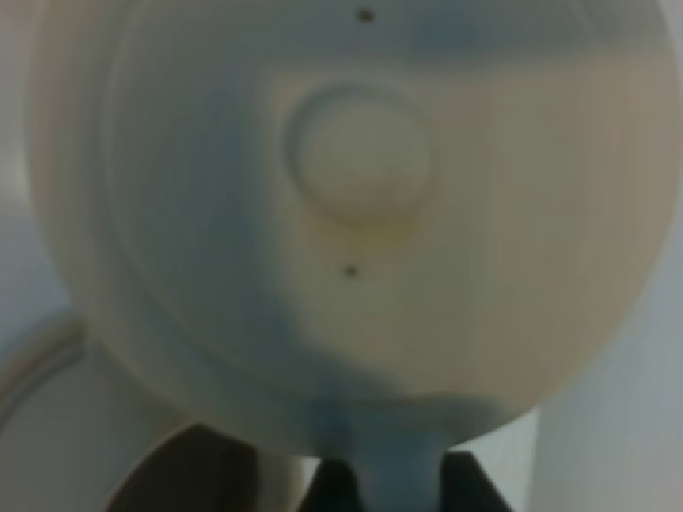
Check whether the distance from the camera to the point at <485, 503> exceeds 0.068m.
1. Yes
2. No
1.
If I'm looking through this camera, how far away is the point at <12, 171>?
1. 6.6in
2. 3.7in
1.
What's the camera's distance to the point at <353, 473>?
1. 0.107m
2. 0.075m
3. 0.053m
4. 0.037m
1.
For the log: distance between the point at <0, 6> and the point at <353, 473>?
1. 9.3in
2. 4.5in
2.
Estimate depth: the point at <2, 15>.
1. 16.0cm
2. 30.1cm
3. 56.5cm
1.
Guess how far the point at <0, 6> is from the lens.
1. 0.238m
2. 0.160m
2.
